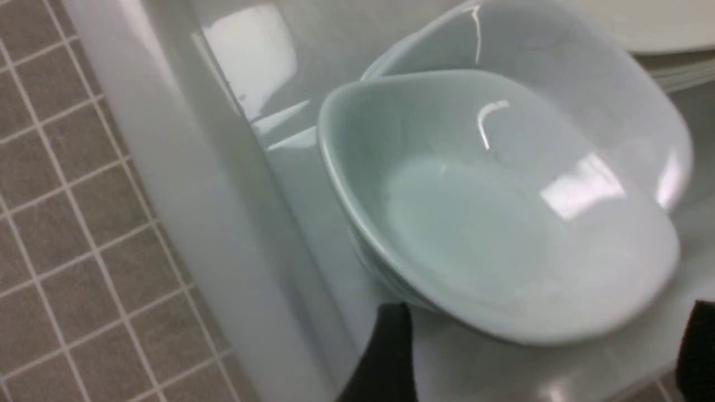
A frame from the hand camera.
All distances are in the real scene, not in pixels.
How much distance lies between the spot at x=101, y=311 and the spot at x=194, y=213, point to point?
166 mm.
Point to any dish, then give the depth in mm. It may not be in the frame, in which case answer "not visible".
x=492, y=224, 205 mm
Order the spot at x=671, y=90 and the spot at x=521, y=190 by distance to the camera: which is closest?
The spot at x=521, y=190.
